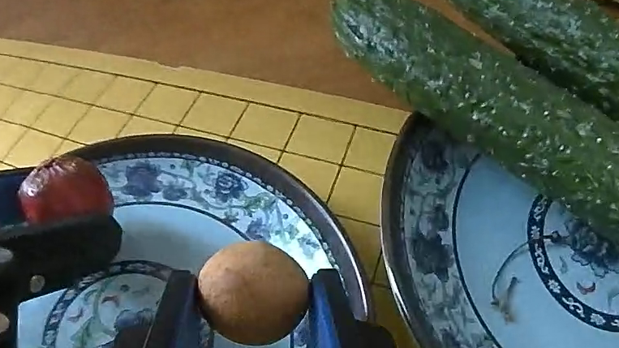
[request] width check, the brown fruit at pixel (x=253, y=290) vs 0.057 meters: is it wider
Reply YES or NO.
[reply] NO
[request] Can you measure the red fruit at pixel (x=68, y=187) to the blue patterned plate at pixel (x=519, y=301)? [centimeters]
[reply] About 14.4 centimeters
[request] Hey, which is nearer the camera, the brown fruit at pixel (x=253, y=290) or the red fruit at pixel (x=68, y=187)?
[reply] The brown fruit
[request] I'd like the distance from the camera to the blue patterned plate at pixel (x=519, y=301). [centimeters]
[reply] About 13.7 centimeters
